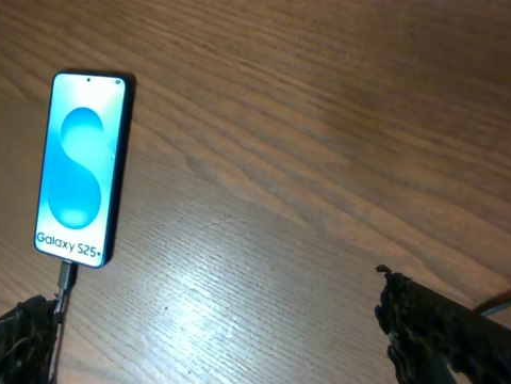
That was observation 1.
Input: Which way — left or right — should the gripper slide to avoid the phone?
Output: right
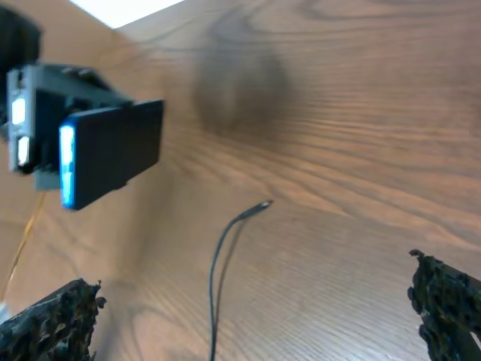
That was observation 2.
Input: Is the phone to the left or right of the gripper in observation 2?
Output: left
